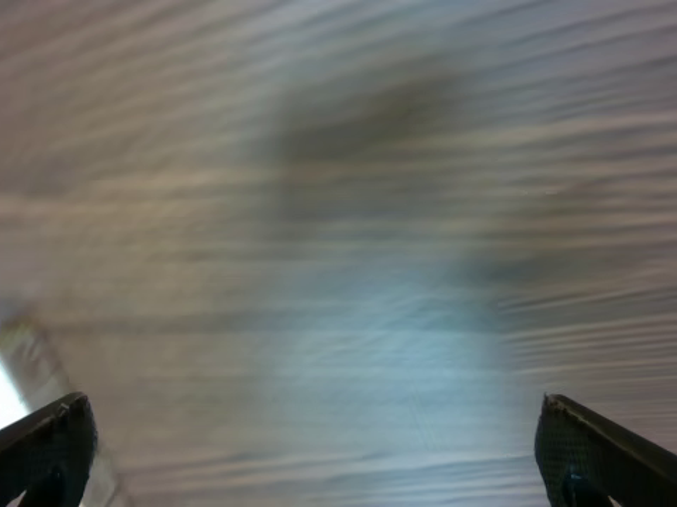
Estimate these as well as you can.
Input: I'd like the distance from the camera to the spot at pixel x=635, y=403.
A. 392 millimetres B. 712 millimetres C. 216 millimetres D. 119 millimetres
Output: C. 216 millimetres
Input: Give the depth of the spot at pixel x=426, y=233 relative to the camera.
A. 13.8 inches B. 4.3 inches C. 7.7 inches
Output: C. 7.7 inches
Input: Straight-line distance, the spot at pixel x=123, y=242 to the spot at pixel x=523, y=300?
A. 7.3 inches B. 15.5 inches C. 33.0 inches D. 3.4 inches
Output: A. 7.3 inches
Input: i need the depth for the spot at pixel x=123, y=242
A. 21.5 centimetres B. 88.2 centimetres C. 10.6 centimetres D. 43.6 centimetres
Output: A. 21.5 centimetres
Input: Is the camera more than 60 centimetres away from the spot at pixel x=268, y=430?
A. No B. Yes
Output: A. No
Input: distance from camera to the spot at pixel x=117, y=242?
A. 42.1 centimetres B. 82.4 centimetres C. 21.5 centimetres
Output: C. 21.5 centimetres
